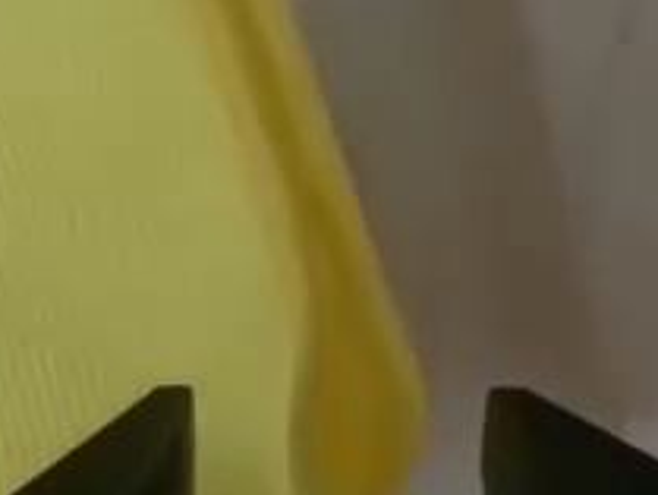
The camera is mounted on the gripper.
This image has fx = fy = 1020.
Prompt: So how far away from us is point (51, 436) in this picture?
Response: Around 0.13 meters

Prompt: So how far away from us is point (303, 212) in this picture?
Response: Around 0.13 meters

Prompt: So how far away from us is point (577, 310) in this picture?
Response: Around 0.16 meters

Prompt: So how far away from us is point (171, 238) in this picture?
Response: Around 0.13 meters

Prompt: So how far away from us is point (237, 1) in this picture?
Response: Around 0.13 meters

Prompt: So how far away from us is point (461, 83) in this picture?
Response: Around 0.16 meters

